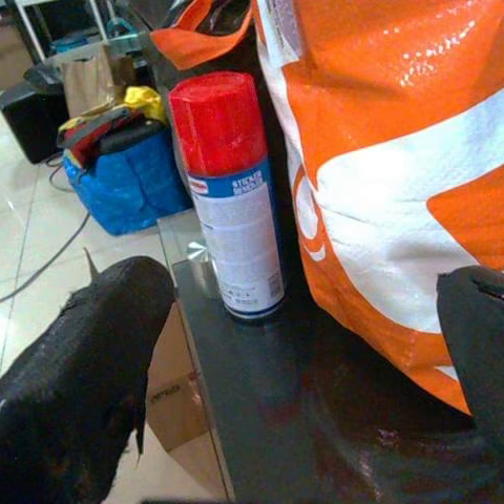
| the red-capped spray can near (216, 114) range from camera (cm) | 25.5 |
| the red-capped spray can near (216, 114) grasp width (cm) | 5.6 |
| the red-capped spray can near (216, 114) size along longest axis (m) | 0.188 |
